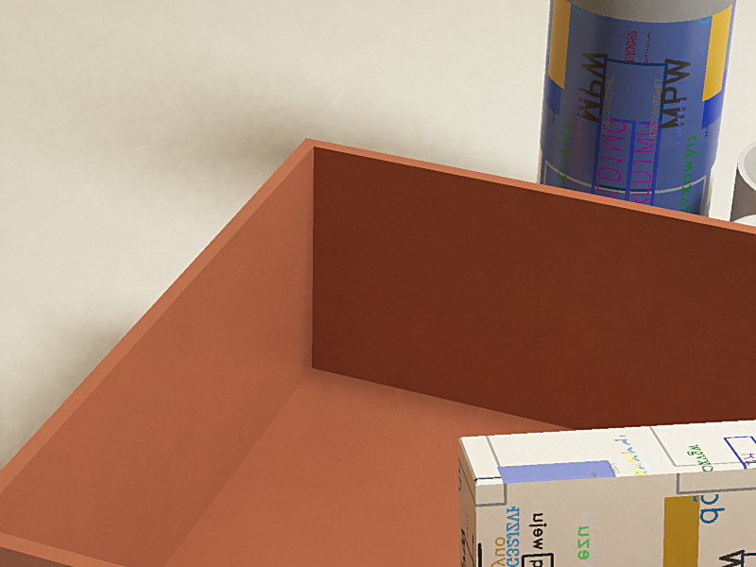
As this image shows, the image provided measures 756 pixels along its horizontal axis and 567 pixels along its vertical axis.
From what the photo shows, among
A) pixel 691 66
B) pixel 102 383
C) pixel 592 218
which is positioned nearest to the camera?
pixel 102 383

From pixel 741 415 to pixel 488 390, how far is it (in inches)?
4.55

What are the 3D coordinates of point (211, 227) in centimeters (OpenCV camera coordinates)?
(-8.8, -3.0, 103.8)

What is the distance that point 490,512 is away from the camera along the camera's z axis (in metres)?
0.621

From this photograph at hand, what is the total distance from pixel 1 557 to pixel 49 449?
58mm

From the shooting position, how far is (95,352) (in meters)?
0.933

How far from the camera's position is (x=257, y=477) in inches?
33.35

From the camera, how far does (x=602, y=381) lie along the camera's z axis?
2.839ft

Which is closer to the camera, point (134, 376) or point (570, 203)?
point (134, 376)

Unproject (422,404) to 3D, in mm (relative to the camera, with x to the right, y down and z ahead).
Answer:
(21, 56, 897)

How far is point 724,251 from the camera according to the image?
0.812 metres

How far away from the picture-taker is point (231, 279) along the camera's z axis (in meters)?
0.799

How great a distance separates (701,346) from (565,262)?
68 mm

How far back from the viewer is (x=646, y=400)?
862mm

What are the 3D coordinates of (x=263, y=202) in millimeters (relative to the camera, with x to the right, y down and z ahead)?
(-48, -34, 816)

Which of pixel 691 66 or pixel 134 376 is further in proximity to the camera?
pixel 691 66

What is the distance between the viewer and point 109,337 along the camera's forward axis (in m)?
0.944

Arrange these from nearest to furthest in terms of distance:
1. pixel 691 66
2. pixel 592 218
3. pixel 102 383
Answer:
pixel 102 383 → pixel 592 218 → pixel 691 66

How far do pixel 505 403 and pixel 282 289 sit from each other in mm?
116

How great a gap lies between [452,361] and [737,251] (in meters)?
0.148

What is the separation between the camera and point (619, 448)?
64.2 cm

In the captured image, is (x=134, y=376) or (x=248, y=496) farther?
(x=248, y=496)

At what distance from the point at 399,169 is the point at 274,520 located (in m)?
0.160
